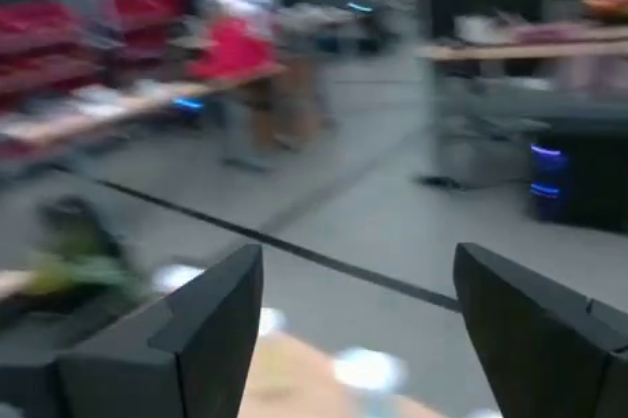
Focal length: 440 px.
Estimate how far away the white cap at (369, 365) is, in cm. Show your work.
Actual size ≈ 2.1 cm
Endpoints: (365, 389), (372, 352)
Size in pixels = √((372 - 365)² + (389 - 352)²) = 38 px
Distance = focal length · actual size / size in pixels = 440 · 2.1 / 38 = 24.3 cm
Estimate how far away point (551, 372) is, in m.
0.069
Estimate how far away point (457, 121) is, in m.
2.862
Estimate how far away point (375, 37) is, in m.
5.618
